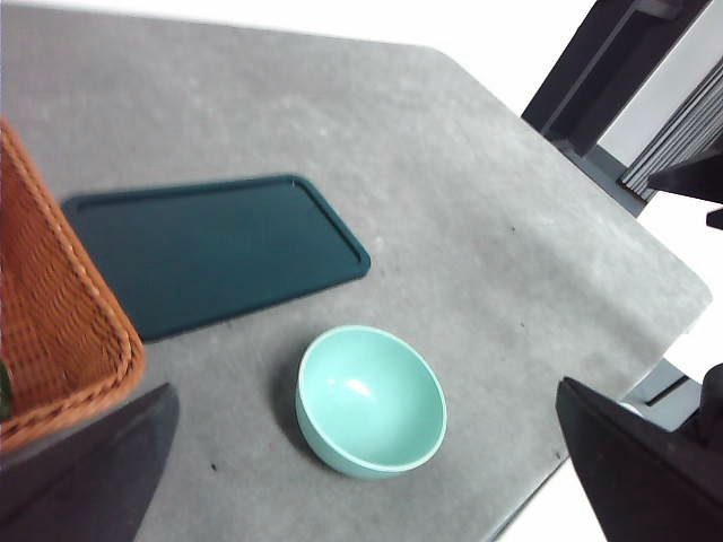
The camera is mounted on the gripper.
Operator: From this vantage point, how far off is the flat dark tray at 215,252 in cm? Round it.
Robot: The flat dark tray at 215,252 sits about 48 cm away.
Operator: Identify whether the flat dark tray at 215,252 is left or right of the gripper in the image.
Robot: The flat dark tray at 215,252? left.
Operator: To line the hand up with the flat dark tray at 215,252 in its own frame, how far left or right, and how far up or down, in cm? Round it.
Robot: Aligning the claw with the flat dark tray at 215,252 in the gripper's frame takes 15 cm left and 8 cm down.
